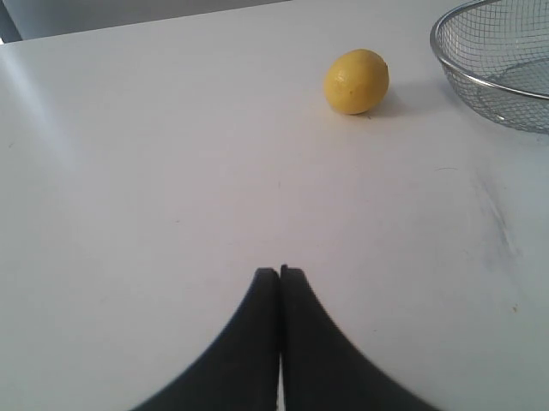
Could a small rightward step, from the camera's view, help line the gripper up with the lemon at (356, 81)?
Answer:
yes
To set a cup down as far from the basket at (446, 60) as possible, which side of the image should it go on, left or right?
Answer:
left
